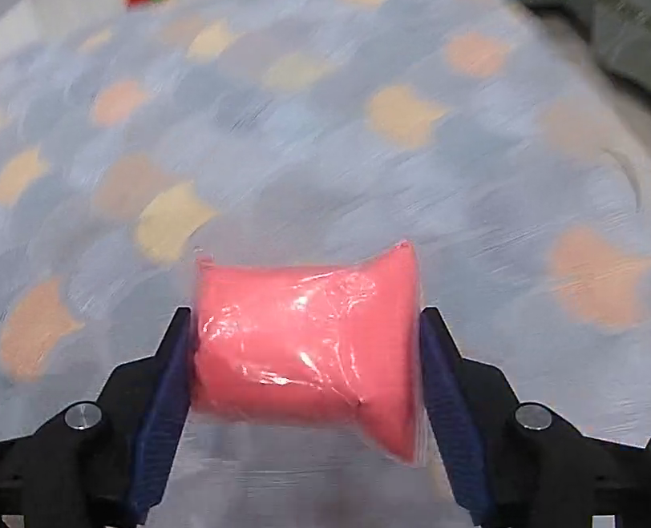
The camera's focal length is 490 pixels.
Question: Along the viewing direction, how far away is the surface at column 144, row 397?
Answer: The z-distance from the camera to the surface at column 144, row 397 is 3.4 inches.

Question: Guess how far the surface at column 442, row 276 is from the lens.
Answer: The camera is separated from the surface at column 442, row 276 by 8.2 inches.

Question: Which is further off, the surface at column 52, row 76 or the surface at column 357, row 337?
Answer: Of the pair the surface at column 52, row 76 and the surface at column 357, row 337, the one farther out is the surface at column 52, row 76.

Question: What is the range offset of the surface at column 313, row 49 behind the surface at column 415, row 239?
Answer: The difference in camera distance, the surface at column 313, row 49 minus the surface at column 415, row 239, is 4.7 inches.

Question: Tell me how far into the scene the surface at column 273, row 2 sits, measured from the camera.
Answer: In camera coordinates, the surface at column 273, row 2 has a depth of 16.0 inches.

